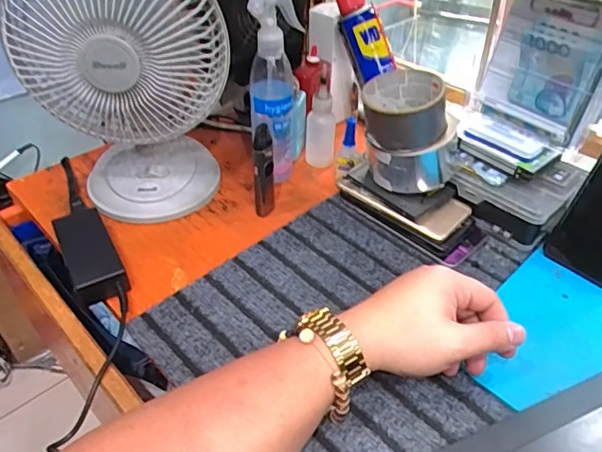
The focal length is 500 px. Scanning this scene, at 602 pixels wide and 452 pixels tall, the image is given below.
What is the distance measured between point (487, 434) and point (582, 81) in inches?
13.17

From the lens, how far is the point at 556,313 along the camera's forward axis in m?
0.478

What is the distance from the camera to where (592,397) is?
1.340 ft

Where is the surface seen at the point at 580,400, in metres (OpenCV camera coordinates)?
(0.225, 0.141, 0.406)

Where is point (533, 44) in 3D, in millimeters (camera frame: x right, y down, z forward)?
(223, -174, 483)

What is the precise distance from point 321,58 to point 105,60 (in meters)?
0.308

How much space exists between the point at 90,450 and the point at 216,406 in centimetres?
7.9

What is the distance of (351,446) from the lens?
0.382 metres

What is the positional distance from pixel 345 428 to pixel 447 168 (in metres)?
0.296

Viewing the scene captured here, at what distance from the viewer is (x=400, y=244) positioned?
552 millimetres

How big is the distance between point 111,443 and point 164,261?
0.245 m

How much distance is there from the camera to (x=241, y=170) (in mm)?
661

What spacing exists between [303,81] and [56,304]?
0.390m

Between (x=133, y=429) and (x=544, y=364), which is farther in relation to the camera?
(x=544, y=364)

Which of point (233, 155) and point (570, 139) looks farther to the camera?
point (233, 155)

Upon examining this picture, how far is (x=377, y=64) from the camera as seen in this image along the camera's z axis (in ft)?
2.077

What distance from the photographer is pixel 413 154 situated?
51.1cm

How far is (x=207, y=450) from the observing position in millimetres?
307

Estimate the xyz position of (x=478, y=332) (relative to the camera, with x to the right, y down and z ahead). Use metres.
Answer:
(0.134, 0.080, 0.379)

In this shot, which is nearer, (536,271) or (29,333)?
(536,271)

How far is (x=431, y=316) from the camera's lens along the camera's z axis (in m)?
0.371

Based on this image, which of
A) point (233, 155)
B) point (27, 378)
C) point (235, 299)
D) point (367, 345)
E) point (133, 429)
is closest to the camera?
point (133, 429)

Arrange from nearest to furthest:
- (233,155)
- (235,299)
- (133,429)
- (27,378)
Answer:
(133,429) → (235,299) → (233,155) → (27,378)
